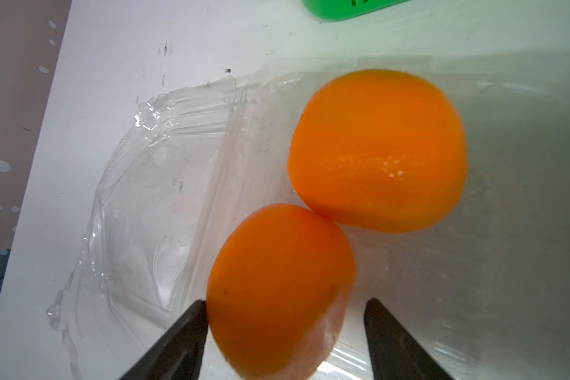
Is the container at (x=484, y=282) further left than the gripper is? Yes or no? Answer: no
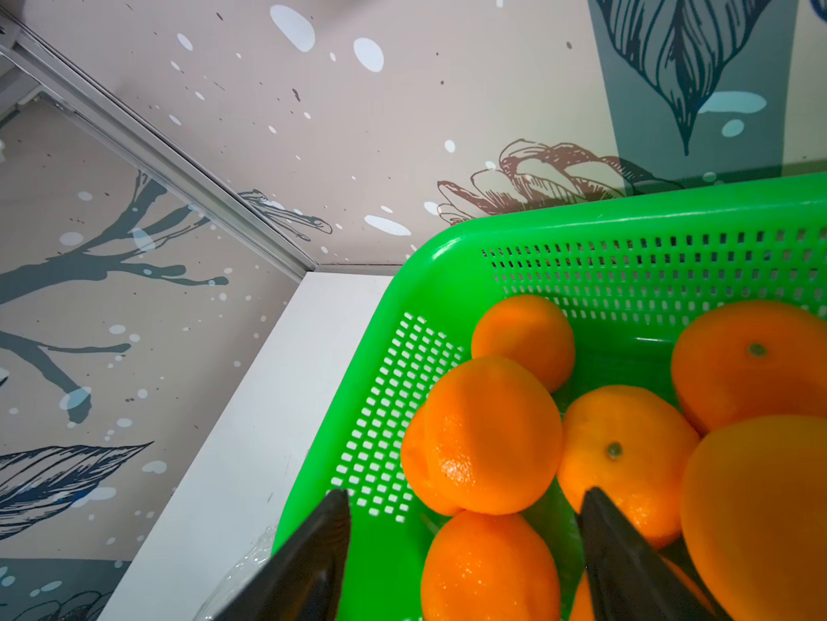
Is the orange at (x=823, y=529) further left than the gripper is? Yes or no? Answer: no
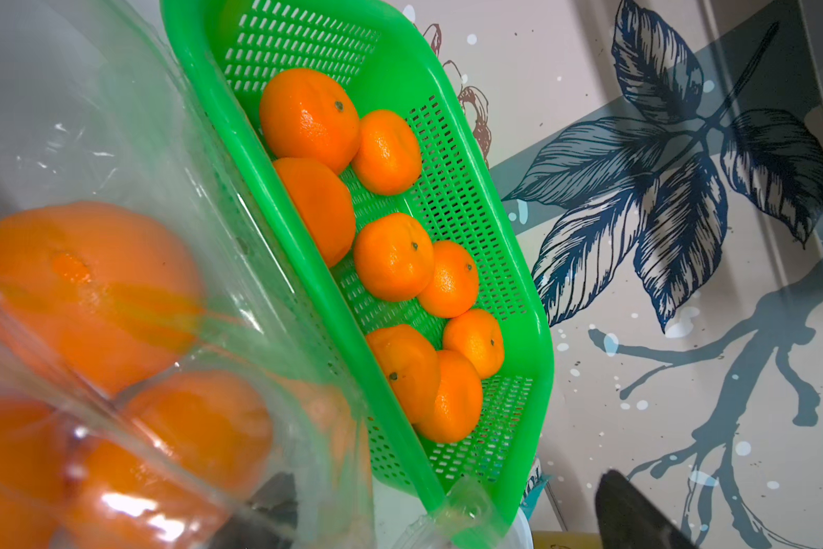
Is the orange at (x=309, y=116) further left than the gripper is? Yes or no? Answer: yes
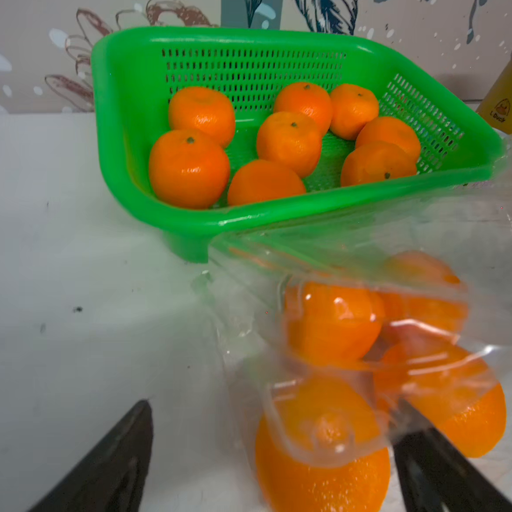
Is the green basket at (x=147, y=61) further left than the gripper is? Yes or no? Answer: yes
